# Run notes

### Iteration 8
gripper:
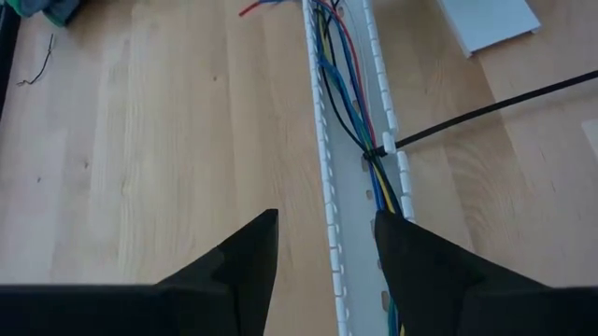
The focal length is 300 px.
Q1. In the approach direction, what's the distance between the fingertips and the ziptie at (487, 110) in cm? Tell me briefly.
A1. About 12.3 cm along the axis.

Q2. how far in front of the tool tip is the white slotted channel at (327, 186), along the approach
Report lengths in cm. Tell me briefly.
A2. Around 8.4 cm to go.

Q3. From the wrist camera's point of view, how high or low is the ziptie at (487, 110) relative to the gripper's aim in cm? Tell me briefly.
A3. Should be 2.2 cm up.


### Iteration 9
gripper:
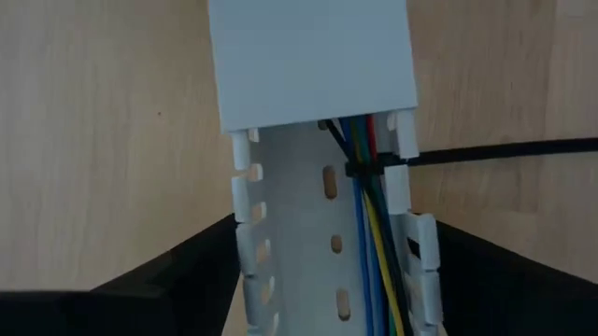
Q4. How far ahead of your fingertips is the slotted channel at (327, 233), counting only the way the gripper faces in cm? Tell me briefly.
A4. About 1.1 cm.

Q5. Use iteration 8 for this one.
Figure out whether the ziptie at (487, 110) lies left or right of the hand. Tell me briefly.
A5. Right, no doubt.

